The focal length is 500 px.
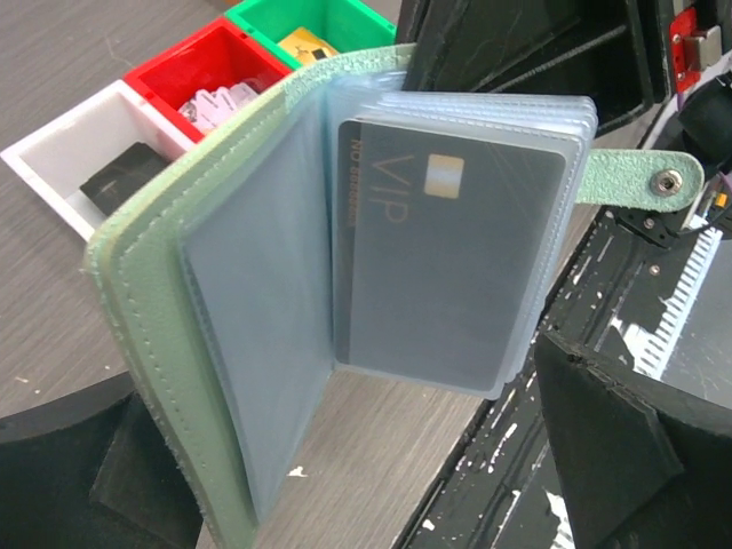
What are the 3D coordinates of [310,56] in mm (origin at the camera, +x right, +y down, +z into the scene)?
(-63, -250, 570)

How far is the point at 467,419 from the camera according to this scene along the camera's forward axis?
0.446m

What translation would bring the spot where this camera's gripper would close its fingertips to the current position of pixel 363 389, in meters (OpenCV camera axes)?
(-0.008, 0.086, 0.300)

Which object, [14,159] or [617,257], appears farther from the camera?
[617,257]

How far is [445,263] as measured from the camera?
131mm

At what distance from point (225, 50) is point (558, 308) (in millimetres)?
434

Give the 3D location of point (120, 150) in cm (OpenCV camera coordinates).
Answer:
(-23.8, -12.1, 49.2)

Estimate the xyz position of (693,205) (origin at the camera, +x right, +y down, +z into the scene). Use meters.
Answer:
(0.380, -0.080, 0.548)

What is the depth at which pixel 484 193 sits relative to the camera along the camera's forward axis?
0.385ft

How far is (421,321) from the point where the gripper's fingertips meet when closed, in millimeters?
12

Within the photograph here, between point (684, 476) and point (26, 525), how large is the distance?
0.091m

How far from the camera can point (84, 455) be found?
7.6 cm

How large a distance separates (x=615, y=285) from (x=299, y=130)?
0.488 m

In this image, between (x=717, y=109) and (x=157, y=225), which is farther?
(x=717, y=109)

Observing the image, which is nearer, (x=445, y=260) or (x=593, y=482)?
(x=593, y=482)

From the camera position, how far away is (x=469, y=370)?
0.153 metres

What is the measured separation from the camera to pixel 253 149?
0.095 metres

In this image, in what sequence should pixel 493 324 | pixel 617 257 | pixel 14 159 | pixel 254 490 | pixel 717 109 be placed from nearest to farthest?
pixel 254 490, pixel 493 324, pixel 14 159, pixel 717 109, pixel 617 257

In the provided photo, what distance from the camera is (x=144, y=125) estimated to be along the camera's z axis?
0.472 m

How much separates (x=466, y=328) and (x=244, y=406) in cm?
6.8

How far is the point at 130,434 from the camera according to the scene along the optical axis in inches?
3.50

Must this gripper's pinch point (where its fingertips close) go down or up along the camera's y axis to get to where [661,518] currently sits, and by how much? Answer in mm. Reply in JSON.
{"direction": "down", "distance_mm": 20}

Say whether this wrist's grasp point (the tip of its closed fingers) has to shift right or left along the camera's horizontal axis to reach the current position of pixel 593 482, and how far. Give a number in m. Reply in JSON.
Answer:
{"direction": "right", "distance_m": 0.042}

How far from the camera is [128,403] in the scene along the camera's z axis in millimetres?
90

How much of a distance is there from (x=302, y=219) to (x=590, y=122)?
0.233 ft

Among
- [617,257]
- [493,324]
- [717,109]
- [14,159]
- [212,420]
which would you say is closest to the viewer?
[212,420]
